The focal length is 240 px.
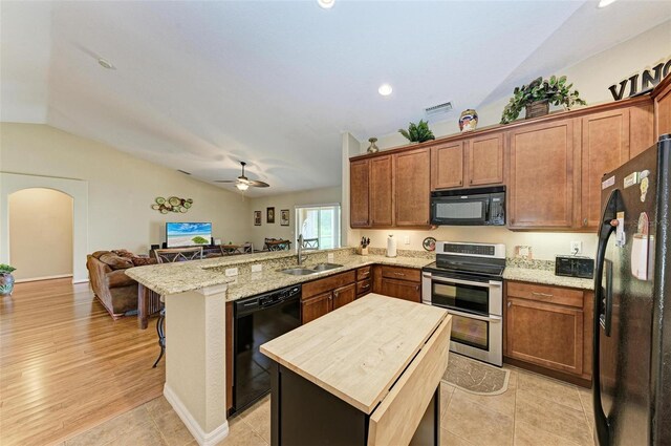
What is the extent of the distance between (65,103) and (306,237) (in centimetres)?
623

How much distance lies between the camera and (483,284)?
2445 mm

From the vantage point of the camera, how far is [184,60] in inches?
107

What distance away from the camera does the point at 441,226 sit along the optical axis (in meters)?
3.38

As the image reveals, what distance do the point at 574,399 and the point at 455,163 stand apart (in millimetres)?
2474

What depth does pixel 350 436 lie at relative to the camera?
0.83 m

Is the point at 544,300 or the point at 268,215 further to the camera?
the point at 268,215

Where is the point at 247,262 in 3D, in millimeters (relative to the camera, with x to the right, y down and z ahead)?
(-855, 389, 2350)

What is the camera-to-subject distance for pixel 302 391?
0.99m

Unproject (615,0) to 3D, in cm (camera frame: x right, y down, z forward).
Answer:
(205, -162, 176)

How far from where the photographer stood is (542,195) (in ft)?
8.06

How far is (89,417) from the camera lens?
187 cm

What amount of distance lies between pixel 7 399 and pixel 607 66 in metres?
6.17

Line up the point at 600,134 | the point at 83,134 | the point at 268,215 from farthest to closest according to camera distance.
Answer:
the point at 268,215
the point at 83,134
the point at 600,134

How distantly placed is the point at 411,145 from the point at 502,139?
1.04 m

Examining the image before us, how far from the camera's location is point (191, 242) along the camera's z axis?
7.94 metres

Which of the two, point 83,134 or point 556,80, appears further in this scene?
point 83,134

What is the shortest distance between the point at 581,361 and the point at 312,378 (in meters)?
2.61

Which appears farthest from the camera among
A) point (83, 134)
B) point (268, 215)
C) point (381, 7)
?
point (268, 215)

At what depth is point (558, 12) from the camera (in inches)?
71.4

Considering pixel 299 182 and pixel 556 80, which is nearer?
pixel 556 80

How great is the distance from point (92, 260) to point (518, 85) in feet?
24.3

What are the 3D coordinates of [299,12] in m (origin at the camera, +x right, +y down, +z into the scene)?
(-0.28, -1.66, 1.89)
